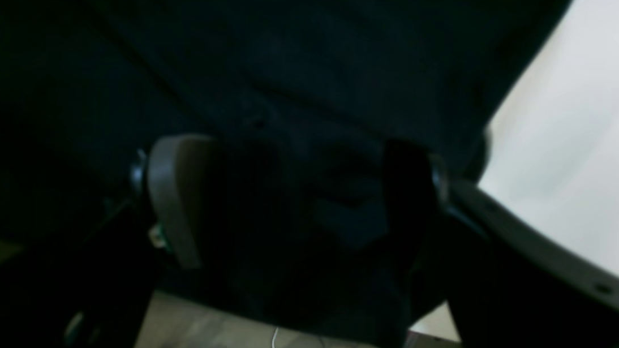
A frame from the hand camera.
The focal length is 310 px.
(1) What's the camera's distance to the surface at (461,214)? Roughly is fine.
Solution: That's 3 inches.
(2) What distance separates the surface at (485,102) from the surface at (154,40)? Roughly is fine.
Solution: The distance is about 6 inches.
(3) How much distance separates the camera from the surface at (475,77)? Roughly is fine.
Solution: Somewhere near 6 inches.
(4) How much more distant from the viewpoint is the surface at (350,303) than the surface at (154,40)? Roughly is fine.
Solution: That's about 1 inch.
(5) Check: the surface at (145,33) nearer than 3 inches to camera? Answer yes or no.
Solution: No
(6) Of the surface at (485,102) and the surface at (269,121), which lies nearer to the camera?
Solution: That's the surface at (269,121).
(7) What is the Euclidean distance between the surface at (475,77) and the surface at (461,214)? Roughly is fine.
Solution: Just about 4 inches.
